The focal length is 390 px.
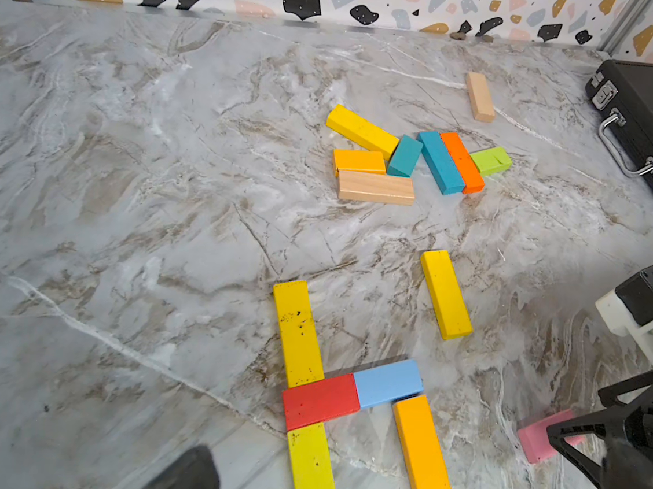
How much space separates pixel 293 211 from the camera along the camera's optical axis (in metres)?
0.43

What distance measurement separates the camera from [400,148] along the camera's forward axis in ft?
1.57

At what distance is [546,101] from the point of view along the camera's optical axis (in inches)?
23.87

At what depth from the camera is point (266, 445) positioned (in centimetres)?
32.5

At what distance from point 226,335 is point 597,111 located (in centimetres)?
69.0

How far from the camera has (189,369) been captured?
0.35 metres

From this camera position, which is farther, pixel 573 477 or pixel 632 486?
pixel 573 477

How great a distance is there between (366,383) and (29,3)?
0.56 metres

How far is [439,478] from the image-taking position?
30.8 centimetres

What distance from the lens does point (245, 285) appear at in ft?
1.27

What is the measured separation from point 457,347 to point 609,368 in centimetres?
18.6

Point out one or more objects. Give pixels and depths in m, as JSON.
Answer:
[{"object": "pink block", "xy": [534, 438], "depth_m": 0.325}]

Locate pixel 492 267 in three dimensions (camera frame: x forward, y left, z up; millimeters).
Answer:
(429, -196, -27)

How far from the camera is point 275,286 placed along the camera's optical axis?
37.5 cm

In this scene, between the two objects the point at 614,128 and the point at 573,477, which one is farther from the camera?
the point at 614,128

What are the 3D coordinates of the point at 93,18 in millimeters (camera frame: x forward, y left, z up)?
(534, 269, 255)

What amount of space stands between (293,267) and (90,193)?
7.70 inches

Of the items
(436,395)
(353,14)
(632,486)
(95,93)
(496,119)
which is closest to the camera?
(632,486)
